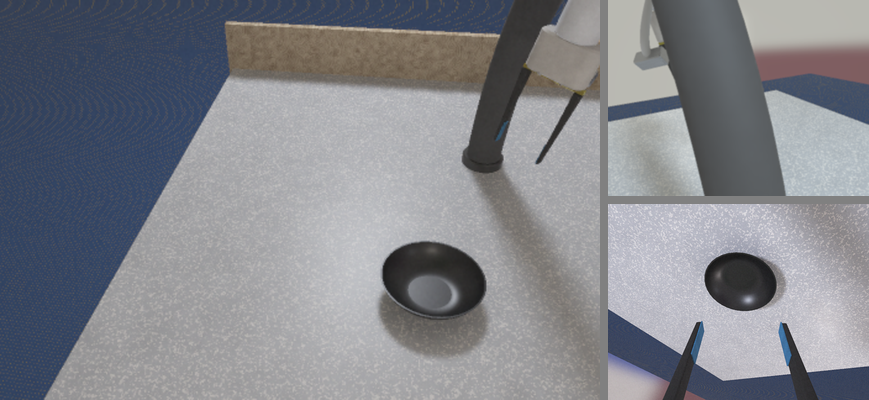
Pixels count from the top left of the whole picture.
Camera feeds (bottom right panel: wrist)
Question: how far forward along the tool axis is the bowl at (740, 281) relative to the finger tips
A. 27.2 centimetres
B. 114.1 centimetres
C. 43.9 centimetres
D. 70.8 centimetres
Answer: A

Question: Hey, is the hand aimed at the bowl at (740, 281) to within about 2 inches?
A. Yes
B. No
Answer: B

